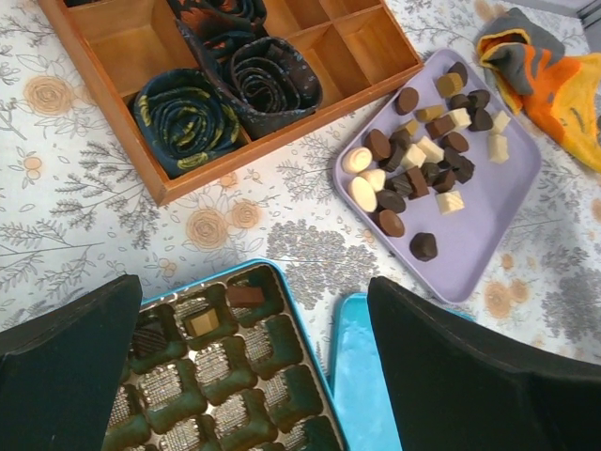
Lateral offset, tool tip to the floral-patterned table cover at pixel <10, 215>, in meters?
Probably 0.196 m left.

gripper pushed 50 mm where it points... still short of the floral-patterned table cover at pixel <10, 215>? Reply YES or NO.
YES.

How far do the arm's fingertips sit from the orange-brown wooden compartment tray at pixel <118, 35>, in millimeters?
I estimate 338 mm.

